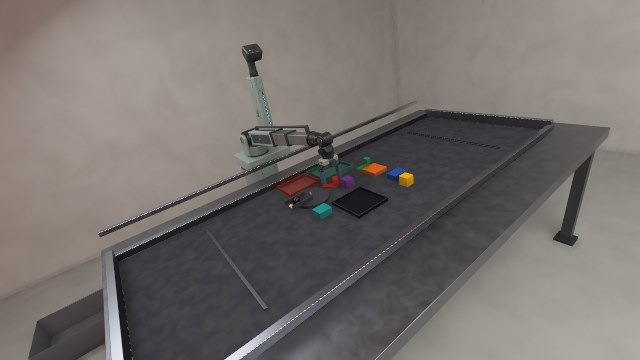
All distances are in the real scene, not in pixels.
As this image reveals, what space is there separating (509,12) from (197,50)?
338.1cm

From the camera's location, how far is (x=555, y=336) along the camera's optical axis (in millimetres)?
1479

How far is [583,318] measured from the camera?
1.534 metres

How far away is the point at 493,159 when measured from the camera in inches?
60.48

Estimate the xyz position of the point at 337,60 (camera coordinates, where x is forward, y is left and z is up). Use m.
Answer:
(3.973, -0.239, 1.635)

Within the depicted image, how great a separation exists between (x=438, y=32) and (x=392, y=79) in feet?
3.181

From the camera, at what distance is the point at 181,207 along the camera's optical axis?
324.9 cm

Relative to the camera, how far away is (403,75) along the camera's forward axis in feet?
15.126

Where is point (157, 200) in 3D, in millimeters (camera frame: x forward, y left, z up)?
(3081, 1724, -218)

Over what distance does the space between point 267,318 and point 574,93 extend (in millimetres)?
3784

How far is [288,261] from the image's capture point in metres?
1.102

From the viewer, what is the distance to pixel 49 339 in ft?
6.572

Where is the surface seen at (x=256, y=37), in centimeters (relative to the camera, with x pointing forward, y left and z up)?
(324.7, 71.0, 159.4)

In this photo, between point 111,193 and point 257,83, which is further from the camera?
point 111,193

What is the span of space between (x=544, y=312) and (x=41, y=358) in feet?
9.601

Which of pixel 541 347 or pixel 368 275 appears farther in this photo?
pixel 541 347

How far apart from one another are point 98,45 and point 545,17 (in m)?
4.267

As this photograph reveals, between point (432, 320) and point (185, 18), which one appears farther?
point (185, 18)

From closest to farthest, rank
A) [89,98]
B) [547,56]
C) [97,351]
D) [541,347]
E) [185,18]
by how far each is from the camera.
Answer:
1. [541,347]
2. [97,351]
3. [89,98]
4. [185,18]
5. [547,56]

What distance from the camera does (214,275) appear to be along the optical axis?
3.624 feet

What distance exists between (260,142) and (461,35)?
322.7cm

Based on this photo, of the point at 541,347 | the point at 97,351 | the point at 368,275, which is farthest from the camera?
the point at 97,351

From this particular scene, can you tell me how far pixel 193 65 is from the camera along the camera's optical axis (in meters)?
2.948
